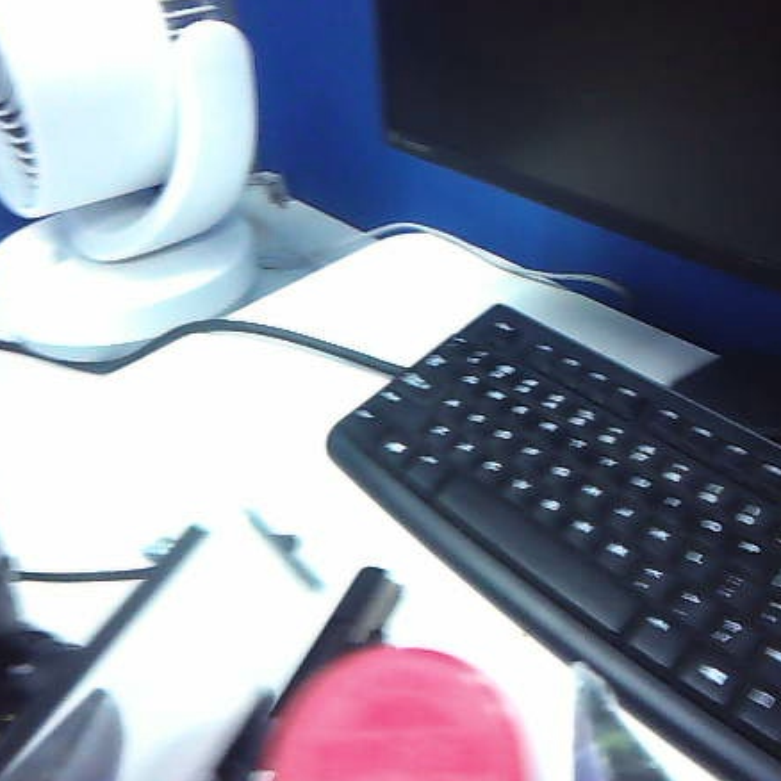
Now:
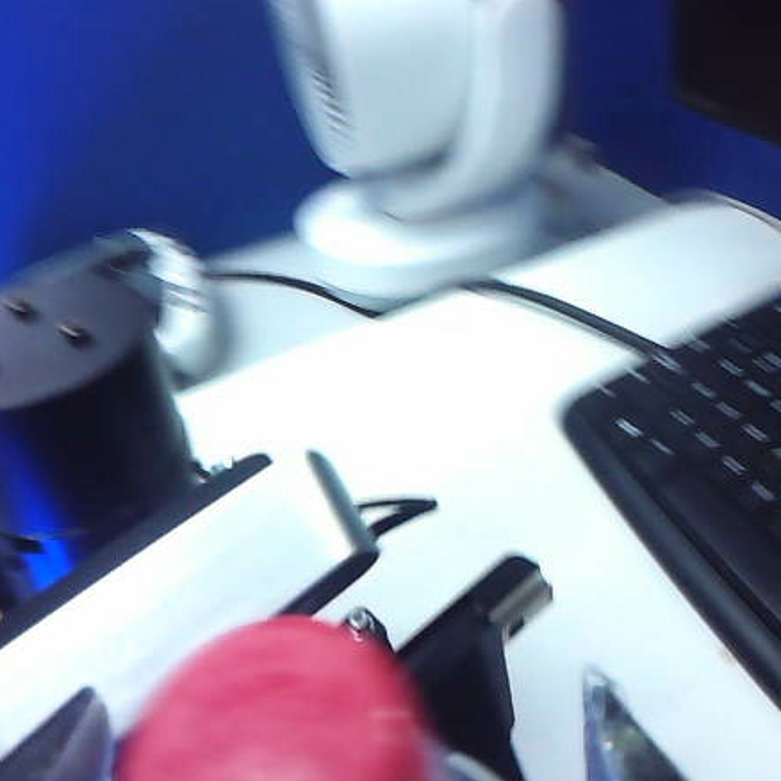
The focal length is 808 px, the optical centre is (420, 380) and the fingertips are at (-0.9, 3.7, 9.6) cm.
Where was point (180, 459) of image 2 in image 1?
[1, 570]
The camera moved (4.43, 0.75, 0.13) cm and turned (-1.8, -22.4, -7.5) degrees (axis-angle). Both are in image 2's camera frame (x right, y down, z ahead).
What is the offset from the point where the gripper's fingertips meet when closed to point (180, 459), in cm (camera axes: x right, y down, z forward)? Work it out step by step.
In image 1: (1, 570)
Lens distortion: small
Corrected for the turn = (1, 570) rotated by (1.8, 22.4, 7.5) degrees = (333, 493)
Shift in x = 333 - 180 = 153 px
Pixels from centre = 333 - 420 = -87 px
Depth = (focal length · move right - pixels from centre · move ahead) / shift = (808 · 4.43 - (-87) · 0.13) / 153 = (3579.44 - (-11.31)) / 153 = 3590.75 / 153 = 23.5 cm
Right of the camera = (x - centre x) · depth / focal length = (180 - 420) · 23.5 / 808 = -7.0 cm
Down from the camera = (y - centre y) · depth / focal length = (459 - 380) · 23.5 / 808 = 2.3 cm
From the fingertips = (right, down, depth) - fingertips = (-7.0, 2.3, 23.5) - (-0.9, 3.7, 9.6) = (-6.1, -1.4, 13.9) cm
If I closed now, would that point be between the fingertips? no
